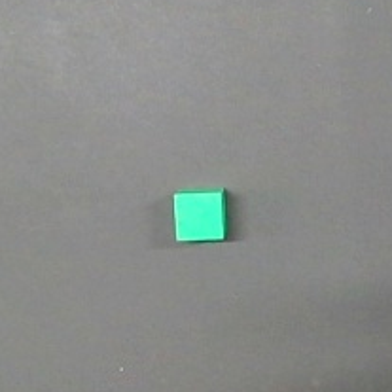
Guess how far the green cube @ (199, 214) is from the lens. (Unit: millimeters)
549 millimeters
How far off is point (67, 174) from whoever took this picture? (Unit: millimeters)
588 millimeters
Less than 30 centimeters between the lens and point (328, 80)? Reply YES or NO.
NO
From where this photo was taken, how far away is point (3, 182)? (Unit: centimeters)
59 centimeters
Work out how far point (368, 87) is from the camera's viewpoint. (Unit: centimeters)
56 centimeters
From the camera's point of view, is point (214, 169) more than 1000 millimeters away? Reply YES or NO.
NO
